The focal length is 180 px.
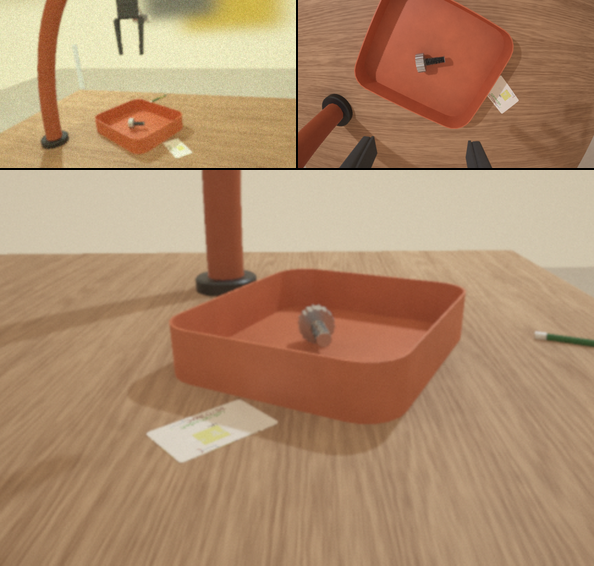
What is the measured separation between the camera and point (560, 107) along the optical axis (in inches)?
16.54

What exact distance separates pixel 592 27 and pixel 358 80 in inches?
23.26

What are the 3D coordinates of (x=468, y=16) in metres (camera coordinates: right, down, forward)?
(0.047, -0.135, 0.334)

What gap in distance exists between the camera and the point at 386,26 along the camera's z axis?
1.103ft

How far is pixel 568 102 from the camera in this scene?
0.42m

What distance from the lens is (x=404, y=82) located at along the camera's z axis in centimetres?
38.1

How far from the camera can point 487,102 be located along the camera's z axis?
40.6cm

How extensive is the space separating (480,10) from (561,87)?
0.955 ft

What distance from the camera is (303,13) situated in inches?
12.36

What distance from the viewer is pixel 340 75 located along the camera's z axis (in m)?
0.38

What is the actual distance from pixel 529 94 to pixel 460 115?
0.580 feet

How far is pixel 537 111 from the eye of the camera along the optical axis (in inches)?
16.55

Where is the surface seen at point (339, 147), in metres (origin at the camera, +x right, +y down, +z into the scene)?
(-0.326, 0.201, 0.456)

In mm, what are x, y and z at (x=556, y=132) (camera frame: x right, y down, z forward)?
(336, 150, 451)

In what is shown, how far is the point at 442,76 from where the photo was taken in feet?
1.24

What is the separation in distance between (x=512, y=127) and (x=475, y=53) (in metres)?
0.22
